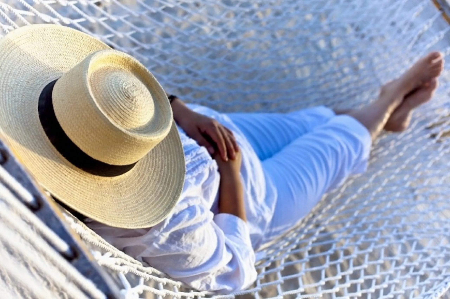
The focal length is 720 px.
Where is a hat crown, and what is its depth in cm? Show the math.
Location: (112, 107)
Endpoints: (65, 73), (158, 142)
Apparent size = √((158 − 65)² + (142 − 73)²) = 116 px
Physical size ≈ 18.0 cm
Depth = focal length × physical size ÷ apparent size = 720 × 18.0 ÷ 116 = 111.7 cm
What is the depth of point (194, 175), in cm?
138.3
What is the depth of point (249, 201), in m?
1.54
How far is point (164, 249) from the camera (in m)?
1.26
